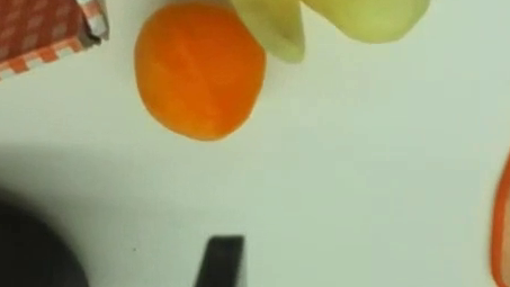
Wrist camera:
To grasp the orange ball at <196, 50>, the gripper must open about 5.2 centimetres.
The z-distance from the camera to the orange ball at <196, 50> is 32.3 centimetres.
